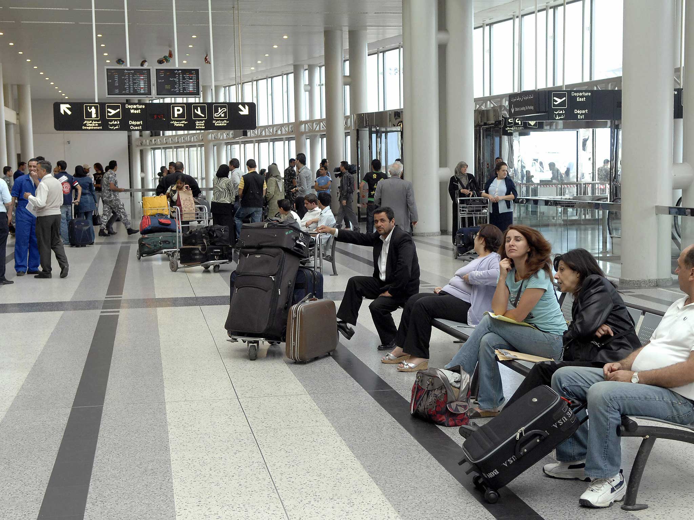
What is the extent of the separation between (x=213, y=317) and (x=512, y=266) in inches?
163

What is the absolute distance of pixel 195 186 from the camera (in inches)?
611

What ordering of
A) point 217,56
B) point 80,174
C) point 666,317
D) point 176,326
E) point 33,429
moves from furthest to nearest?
point 217,56, point 80,174, point 176,326, point 33,429, point 666,317

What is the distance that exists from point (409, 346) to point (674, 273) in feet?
15.9

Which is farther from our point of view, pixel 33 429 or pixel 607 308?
pixel 33 429

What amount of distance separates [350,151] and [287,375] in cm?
2185

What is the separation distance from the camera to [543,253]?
450cm

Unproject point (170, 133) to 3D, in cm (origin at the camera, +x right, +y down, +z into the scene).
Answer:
(-1112, -799, 4703)

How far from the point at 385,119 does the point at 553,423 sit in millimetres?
19090

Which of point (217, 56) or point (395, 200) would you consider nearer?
point (395, 200)

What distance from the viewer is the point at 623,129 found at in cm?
919

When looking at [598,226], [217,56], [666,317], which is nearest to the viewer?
[666,317]

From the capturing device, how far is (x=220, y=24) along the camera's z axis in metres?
21.8

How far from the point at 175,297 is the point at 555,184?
13035mm

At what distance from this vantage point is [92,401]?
195 inches

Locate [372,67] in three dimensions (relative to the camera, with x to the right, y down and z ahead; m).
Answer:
(1.01, -7.56, 29.27)

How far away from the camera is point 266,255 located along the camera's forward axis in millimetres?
6086

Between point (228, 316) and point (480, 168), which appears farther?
point (480, 168)

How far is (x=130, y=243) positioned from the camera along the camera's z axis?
16797 millimetres

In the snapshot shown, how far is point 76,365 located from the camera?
19.5 feet

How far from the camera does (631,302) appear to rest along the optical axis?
27.3 ft

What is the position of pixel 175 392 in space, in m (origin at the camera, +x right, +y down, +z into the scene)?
(-1.19, 0.92, 5.16)

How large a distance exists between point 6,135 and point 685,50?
30960mm
